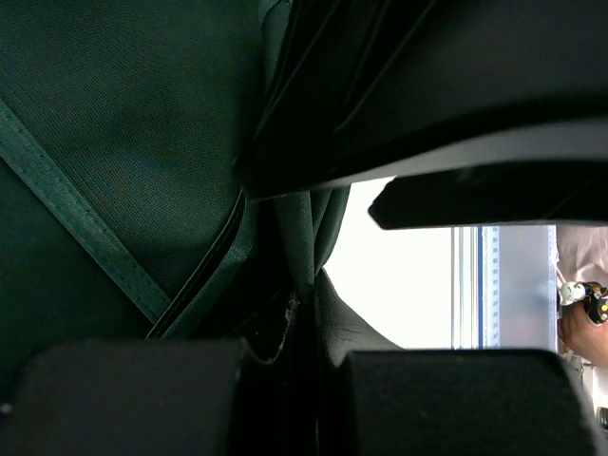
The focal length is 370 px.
How far does point <422, 58> lie from the point of view of this shot?
a: 1.2 inches b: 2.4 inches c: 0.6 inches
Answer:
b: 2.4 inches
How far back from the lens is the napkin located at <123, 123>?
a: 8.3 inches b: 0.9 inches c: 3.9 inches d: 1.8 inches
Answer:
c: 3.9 inches
Camera-to-point <305, 112> range?
a: 6.7 inches b: 14.4 inches c: 3.1 inches
Answer:
c: 3.1 inches
How far off is point <527, 218> from whoever took this picture?
a: 4.6 inches b: 3.0 inches
Answer:
a: 4.6 inches
Point <219, 280> — depth?
a: 4.6 inches b: 7.4 inches c: 11.9 inches
Answer:
a: 4.6 inches
How far does point <177, 217> lie from the point of view of this shot?
a: 2.2 inches b: 4.3 inches
Answer:
b: 4.3 inches
